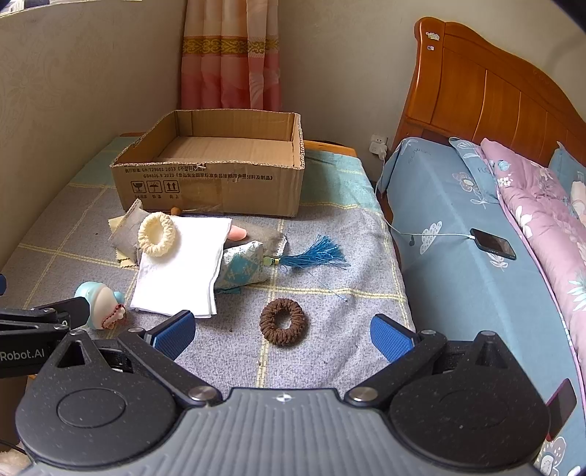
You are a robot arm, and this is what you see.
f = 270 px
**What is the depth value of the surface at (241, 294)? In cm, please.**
The camera is 27.2 cm from the surface at (241, 294).

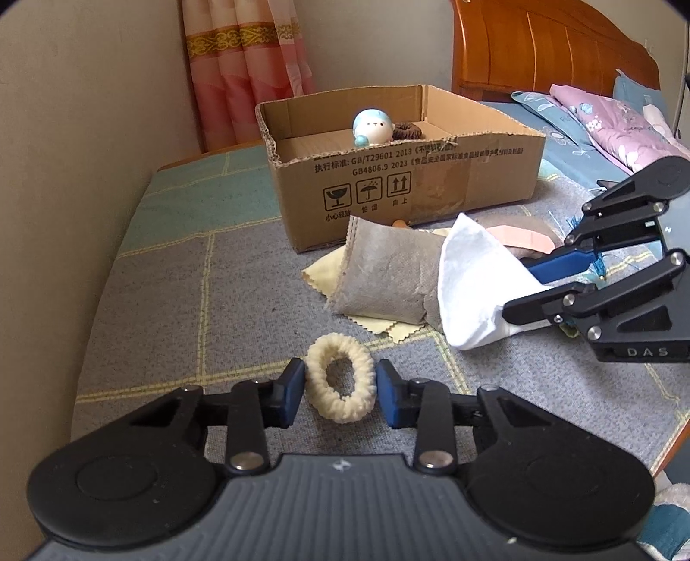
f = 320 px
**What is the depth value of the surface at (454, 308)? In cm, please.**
The camera is 16.7 cm from the surface at (454, 308).

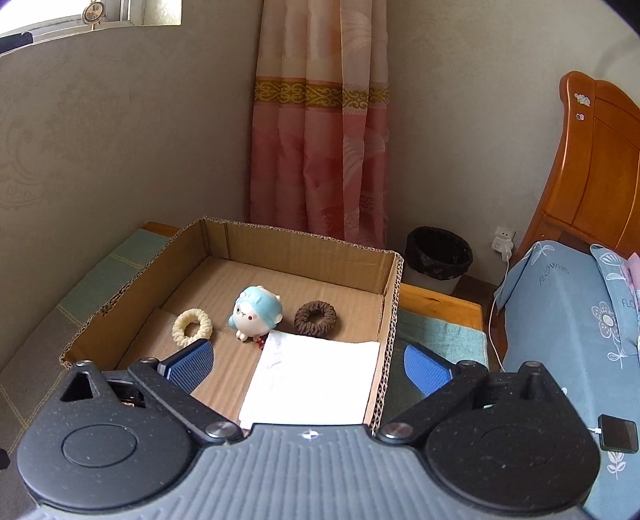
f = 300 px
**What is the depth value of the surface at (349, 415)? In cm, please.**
The camera is 21.2 cm from the surface at (349, 415).

